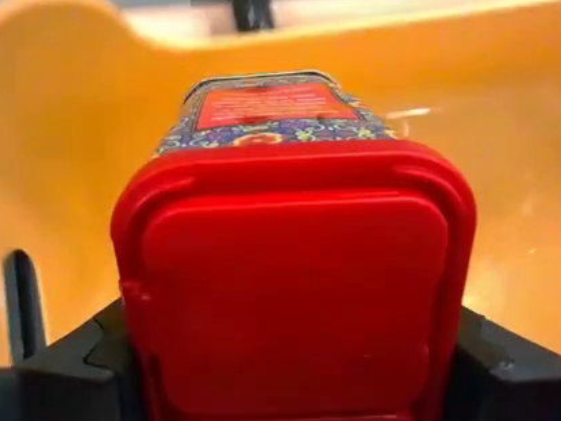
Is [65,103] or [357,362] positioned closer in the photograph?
[357,362]

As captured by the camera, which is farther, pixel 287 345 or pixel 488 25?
pixel 488 25

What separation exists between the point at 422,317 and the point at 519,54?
0.497 feet

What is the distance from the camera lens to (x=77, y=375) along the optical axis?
0.177ft

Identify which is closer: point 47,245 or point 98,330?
point 98,330

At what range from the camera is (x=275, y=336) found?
0.062 metres

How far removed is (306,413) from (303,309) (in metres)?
0.020

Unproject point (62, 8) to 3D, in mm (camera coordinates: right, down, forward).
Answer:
(-51, -47, 97)

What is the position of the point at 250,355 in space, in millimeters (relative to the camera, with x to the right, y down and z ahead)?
(-4, 21, 63)

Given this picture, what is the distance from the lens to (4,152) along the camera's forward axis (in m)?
0.110

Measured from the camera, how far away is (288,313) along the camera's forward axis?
0.061m

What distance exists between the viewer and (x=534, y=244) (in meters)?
0.220

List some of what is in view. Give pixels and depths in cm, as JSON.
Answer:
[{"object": "red-topped boxy spice container", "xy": [295, 247], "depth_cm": 5.7}]

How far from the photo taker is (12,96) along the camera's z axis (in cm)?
10.4

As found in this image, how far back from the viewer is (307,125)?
6.8cm

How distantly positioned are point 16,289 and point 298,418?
0.089 meters

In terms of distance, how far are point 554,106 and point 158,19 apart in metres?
0.190

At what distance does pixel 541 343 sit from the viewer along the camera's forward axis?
0.220 m
